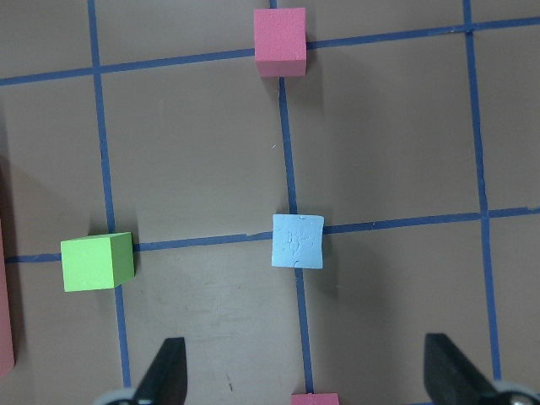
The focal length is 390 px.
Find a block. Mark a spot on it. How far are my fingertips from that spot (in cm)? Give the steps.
Where the fingertips would meet: at (302, 344), depth ≈ 16.0 cm
Block: at (278, 27), depth ≈ 44.3 cm
Forward = object depth − fingertip depth = 44.3 − 16.0 = 28.3 cm
Right of the fingertips ≈ -0.5 cm
Down from the fingertips ≈ -25.8 cm
Distance = √(forward² + right² + down²) = √(28.3² + (-0.5)² + (-25.8)²) = 38.3 cm
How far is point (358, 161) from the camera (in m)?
0.502
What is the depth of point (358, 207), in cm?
50.2
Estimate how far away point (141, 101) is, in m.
0.514
